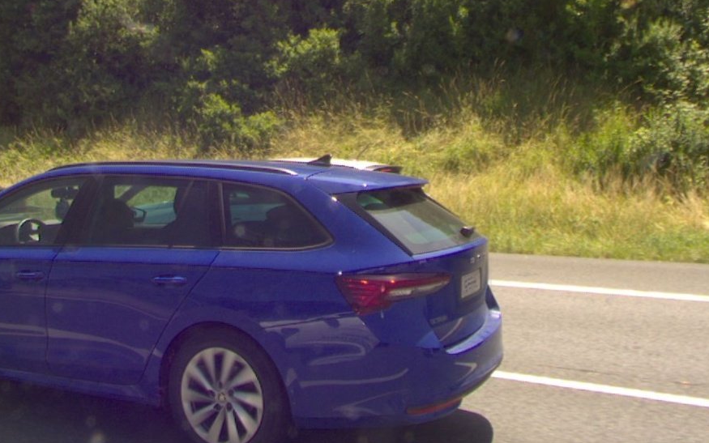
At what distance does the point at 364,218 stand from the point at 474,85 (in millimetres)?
17910

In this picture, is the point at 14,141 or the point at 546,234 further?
the point at 14,141

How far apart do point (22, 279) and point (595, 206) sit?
474 inches

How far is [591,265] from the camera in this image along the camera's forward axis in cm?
1170

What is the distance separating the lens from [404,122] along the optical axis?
814 inches

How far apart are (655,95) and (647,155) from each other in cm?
300

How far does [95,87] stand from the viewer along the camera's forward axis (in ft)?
80.1

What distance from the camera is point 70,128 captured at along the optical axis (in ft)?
80.7

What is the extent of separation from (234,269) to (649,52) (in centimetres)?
1731

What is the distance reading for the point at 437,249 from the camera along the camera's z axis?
151 inches

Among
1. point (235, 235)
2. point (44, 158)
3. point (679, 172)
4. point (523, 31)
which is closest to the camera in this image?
point (235, 235)

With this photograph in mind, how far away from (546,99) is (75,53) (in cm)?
1519

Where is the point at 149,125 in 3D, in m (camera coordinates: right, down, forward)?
(-6.35, -2.84, 23.96)

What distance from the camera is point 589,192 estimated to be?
14860mm

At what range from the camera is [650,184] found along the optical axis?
1349 cm

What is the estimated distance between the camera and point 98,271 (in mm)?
4159

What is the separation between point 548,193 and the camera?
582 inches

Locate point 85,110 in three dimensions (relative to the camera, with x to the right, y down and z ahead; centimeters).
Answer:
(-865, -342, 2454)

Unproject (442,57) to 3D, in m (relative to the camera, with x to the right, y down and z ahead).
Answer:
(2.26, -4.21, 21.55)

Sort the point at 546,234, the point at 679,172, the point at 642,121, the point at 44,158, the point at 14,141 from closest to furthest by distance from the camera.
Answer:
the point at 546,234, the point at 679,172, the point at 642,121, the point at 44,158, the point at 14,141

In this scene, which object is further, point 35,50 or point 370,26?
point 35,50

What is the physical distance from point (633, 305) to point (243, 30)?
20.1 m

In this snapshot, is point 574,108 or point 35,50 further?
point 35,50
